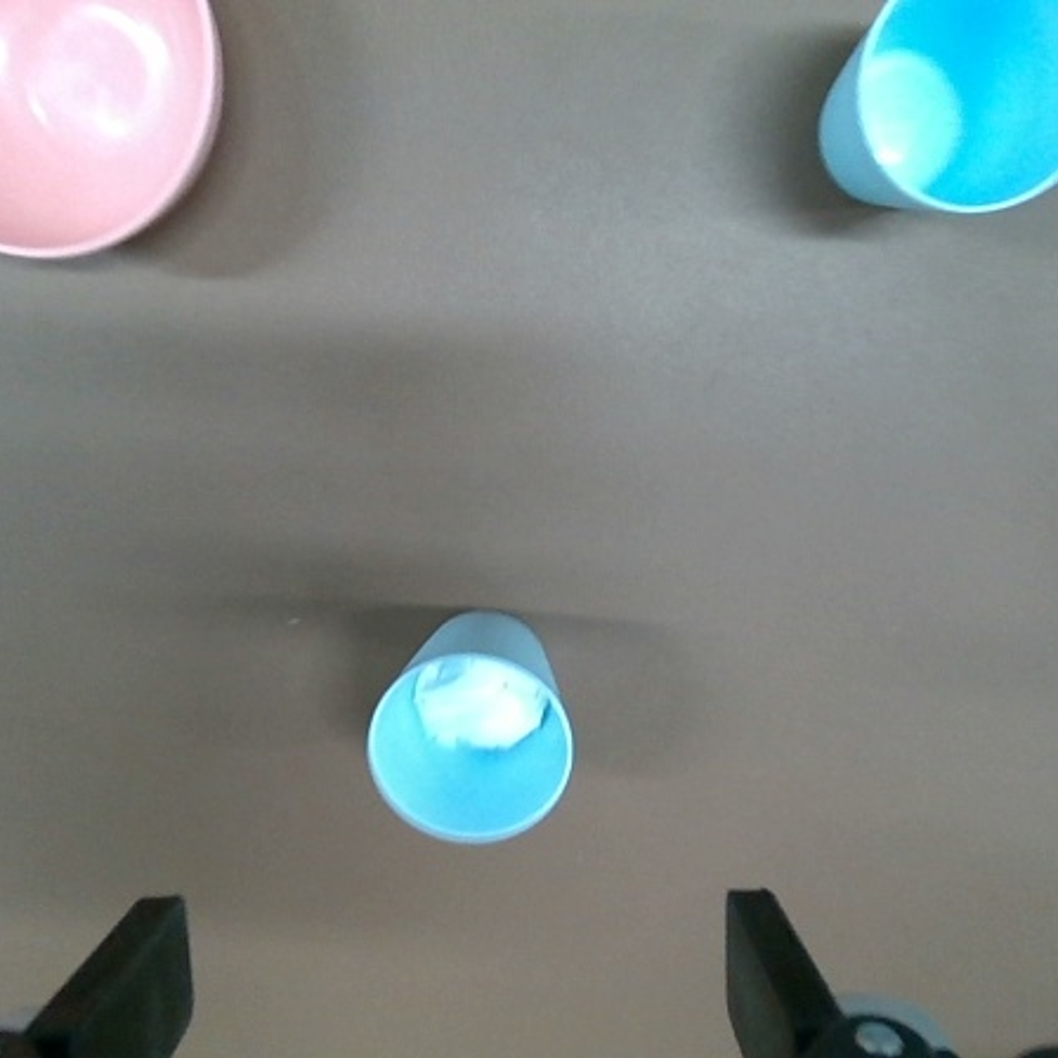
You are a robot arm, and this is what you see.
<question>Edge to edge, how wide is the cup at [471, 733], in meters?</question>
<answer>I'd say 0.085m.</answer>
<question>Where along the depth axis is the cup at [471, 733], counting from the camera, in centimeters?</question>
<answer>It's about 40.7cm away.</answer>
